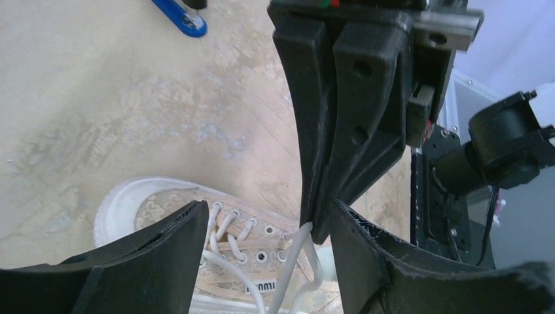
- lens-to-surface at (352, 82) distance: 0.105 m.
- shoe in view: Yes.
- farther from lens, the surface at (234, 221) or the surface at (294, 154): The surface at (294, 154).
